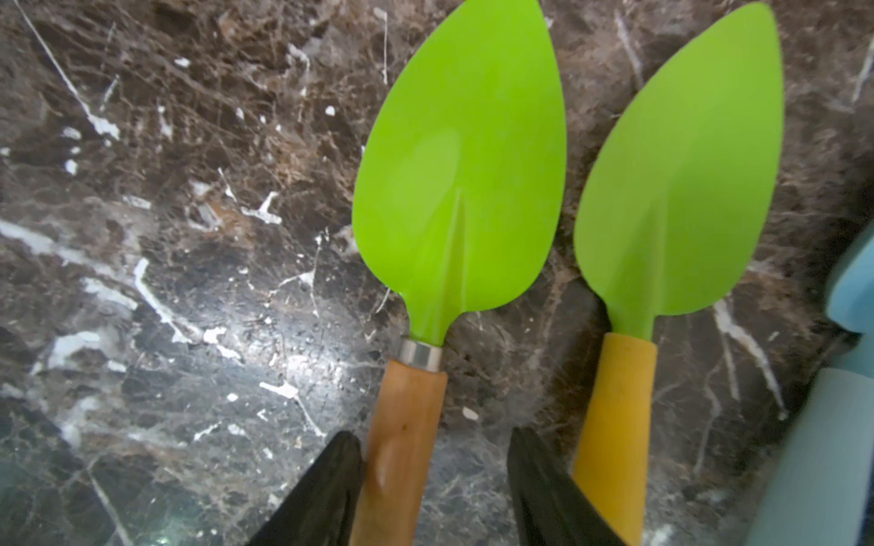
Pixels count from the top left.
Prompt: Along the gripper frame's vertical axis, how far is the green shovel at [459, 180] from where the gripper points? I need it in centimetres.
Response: Move the gripper 6.7 centimetres up.

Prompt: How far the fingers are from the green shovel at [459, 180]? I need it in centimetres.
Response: It's 8.1 centimetres.

